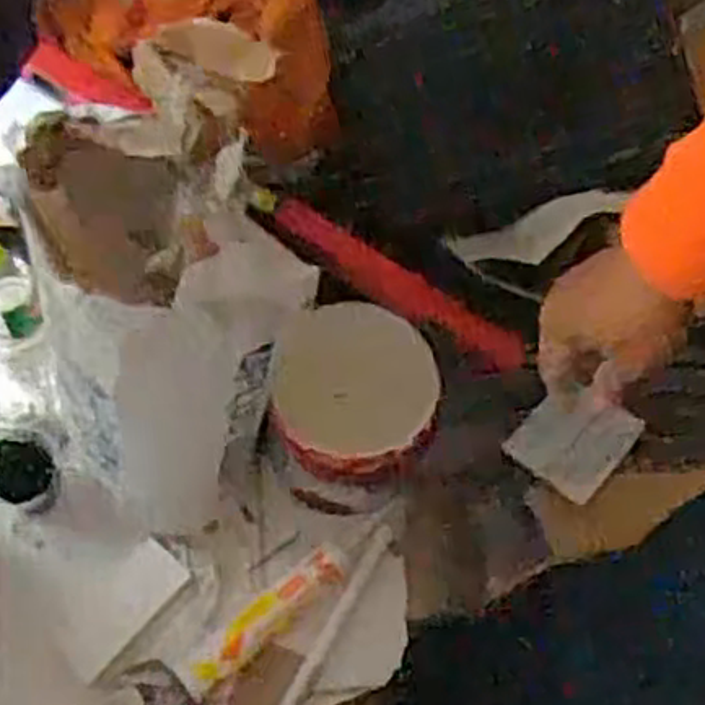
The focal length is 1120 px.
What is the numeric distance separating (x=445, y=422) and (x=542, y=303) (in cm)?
16.0

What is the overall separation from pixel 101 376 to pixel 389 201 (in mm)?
304

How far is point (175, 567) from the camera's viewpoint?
1170 mm

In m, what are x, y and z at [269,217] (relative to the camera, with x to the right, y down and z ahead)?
(-0.074, -0.120, 0.991)

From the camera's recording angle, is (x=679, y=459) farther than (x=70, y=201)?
Yes

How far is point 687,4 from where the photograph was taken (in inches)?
38.70

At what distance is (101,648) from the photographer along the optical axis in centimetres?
114.4

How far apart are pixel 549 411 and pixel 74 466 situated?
0.483 metres

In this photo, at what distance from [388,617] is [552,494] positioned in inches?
8.18

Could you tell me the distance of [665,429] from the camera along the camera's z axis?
1.094 m

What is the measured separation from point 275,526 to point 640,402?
1.288 feet

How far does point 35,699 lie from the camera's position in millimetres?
1114

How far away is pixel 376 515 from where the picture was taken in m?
1.178

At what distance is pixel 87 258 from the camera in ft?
3.087

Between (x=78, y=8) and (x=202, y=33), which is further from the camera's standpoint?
(x=78, y=8)

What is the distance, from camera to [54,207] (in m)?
0.905

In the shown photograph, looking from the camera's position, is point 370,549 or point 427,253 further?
point 370,549

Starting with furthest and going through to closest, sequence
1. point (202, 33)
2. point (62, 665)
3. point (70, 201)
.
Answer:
point (62, 665) → point (70, 201) → point (202, 33)

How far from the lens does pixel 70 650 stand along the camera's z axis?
1136 millimetres

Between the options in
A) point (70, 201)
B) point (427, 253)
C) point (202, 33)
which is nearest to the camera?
point (202, 33)

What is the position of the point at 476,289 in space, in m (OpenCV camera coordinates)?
(0.113, -0.058, 1.023)

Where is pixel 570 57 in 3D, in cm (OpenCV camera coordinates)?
(18.9, -25.6, 97.1)

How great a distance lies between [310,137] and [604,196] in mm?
275
